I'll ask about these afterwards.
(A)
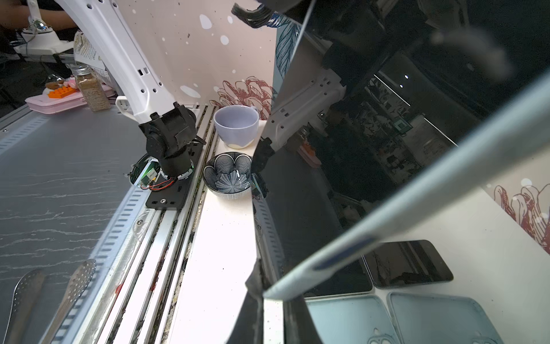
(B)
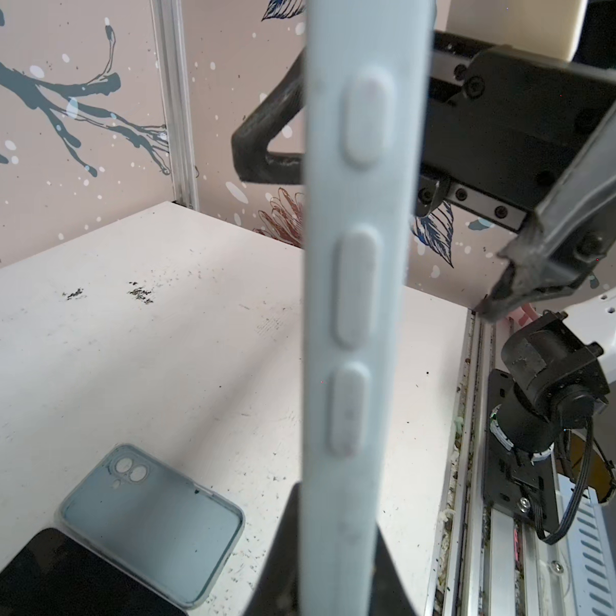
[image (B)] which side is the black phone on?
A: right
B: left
B
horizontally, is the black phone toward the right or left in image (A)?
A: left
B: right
B
